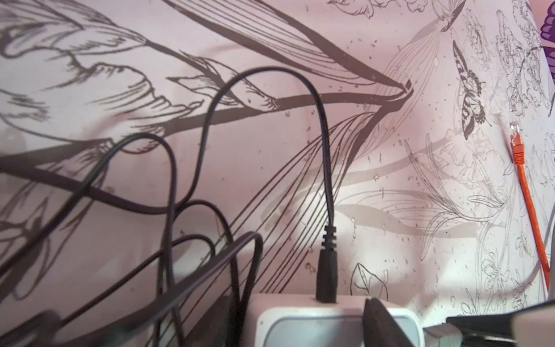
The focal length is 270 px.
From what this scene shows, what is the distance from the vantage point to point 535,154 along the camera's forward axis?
31.5 centimetres

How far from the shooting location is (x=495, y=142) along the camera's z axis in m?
0.254

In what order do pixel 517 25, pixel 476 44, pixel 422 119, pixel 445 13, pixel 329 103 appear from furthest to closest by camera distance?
1. pixel 517 25
2. pixel 476 44
3. pixel 445 13
4. pixel 422 119
5. pixel 329 103

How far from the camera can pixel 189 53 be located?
0.108m

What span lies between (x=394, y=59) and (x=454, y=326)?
0.515 feet

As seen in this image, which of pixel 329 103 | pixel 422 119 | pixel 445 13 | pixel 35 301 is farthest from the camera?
pixel 445 13

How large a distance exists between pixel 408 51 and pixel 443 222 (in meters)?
0.122

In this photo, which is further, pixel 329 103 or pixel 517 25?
pixel 517 25

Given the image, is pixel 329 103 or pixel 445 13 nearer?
pixel 329 103

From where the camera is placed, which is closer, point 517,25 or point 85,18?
point 85,18

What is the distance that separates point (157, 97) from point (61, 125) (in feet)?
0.094

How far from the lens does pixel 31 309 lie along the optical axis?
0.255ft

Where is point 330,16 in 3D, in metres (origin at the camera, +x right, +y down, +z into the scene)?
(0.032, -0.087, 0.154)

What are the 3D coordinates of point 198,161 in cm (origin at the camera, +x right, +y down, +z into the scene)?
(-3.0, -0.5, 10.4)

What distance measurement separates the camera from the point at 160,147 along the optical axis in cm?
9.9

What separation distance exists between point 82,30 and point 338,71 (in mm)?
115

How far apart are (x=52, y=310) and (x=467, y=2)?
393 mm

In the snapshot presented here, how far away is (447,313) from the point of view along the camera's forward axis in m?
0.171

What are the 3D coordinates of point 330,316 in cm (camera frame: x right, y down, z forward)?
(1.8, 4.5, 9.1)

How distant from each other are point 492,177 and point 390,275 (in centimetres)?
17.2

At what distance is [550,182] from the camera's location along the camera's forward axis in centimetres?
32.9

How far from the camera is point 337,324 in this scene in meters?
0.092

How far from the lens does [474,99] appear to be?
0.243 meters
